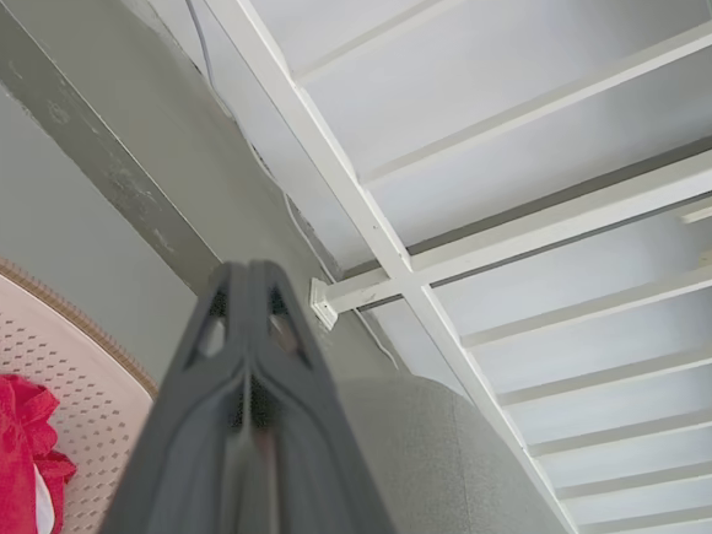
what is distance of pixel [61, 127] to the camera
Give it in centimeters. Approx. 66.3 centimeters.
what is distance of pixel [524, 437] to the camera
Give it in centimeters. Approx. 136.4 centimeters.
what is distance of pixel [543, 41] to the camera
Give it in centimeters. Approx. 101.5 centimeters.
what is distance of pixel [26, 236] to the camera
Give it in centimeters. Approx. 58.8 centimeters.
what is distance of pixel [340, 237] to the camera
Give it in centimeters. Approx. 119.3 centimeters.
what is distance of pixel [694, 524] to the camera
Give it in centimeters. Approx. 148.9 centimeters.
